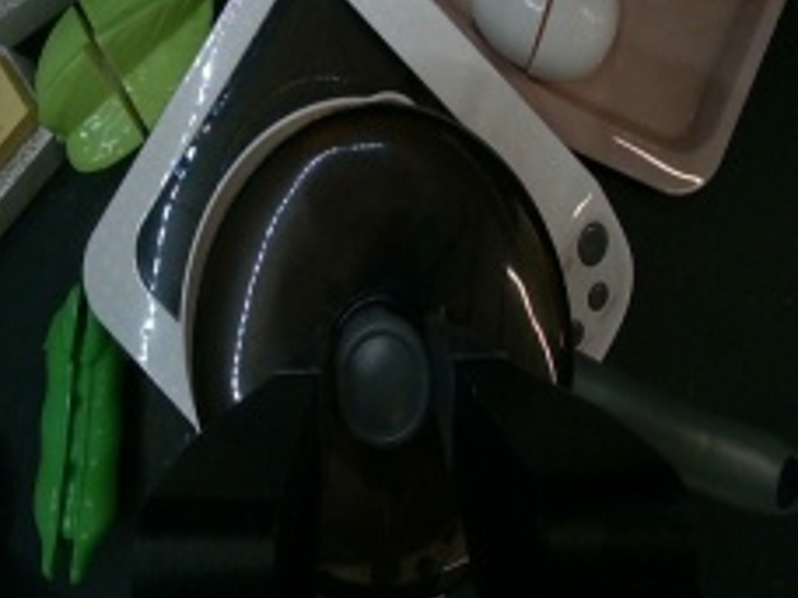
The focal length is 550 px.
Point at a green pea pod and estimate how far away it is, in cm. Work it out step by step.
Pixel: (75, 501)
Edges: (43, 433), (120, 438)
Span in pixels = sqrt((120 - 43)^2 + (438 - 433)^2) = 77 px
Actual span ≈ 3.1 cm
Depth = focal length * actual span / span in pixels = 550 * 3.1 / 77 = 22.1 cm
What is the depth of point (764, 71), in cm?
27.3
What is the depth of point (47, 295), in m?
0.253
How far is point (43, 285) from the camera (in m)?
0.253
